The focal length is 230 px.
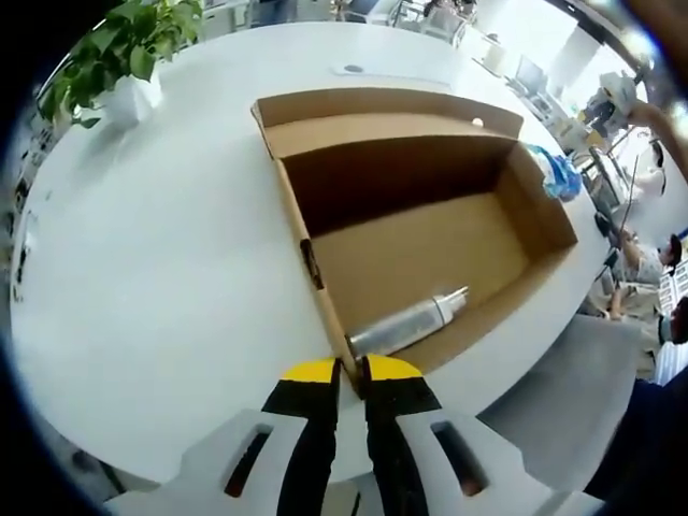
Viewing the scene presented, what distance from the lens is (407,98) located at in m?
0.276

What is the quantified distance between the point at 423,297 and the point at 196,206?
0.853 ft

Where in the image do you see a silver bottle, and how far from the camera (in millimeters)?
(409, 323), 171 millimeters

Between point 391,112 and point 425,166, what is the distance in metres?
0.145

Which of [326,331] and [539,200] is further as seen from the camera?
[539,200]

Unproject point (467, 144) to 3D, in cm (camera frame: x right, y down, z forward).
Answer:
(11.8, -11.5, 19.3)

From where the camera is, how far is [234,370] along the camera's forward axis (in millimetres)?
162

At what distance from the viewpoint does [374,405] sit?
6.6 centimetres

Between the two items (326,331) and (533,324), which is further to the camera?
(533,324)

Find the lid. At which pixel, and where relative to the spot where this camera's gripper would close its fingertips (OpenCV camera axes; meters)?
(376, 108), offset (0.037, -0.261, 0.149)

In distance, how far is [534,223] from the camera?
227 mm

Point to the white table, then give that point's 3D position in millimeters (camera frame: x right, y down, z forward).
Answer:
[161, 280], at (-199, 25, 173)

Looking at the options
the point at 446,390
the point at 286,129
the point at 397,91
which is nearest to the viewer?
the point at 446,390

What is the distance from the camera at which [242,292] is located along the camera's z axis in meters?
0.187

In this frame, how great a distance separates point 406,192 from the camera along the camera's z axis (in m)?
0.232

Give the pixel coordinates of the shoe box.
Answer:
(323, 290)

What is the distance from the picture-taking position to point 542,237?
0.725 ft

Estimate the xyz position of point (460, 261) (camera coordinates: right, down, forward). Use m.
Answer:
(0.117, 0.006, 0.227)

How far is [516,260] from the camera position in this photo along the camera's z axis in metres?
0.243

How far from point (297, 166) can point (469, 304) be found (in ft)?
0.679

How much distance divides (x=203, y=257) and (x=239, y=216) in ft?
0.183
